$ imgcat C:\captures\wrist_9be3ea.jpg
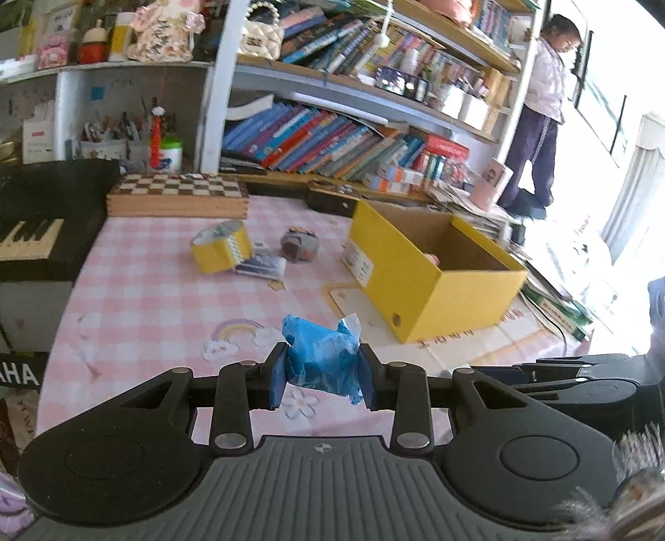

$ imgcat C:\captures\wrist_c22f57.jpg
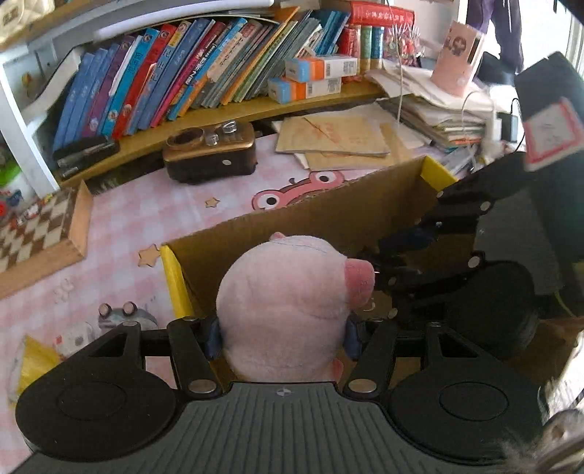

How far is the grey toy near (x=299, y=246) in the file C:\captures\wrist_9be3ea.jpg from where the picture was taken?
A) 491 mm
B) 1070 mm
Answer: A)
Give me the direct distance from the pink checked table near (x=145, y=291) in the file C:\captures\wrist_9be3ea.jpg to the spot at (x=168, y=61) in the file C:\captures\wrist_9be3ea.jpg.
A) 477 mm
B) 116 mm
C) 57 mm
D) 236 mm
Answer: A)
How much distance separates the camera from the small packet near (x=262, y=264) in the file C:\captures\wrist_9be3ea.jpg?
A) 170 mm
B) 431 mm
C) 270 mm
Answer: B)
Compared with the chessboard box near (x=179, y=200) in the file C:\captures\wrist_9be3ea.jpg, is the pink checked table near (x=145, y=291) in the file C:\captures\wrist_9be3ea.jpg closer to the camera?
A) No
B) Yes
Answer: B)
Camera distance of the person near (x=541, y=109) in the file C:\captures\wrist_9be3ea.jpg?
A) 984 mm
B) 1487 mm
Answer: A)
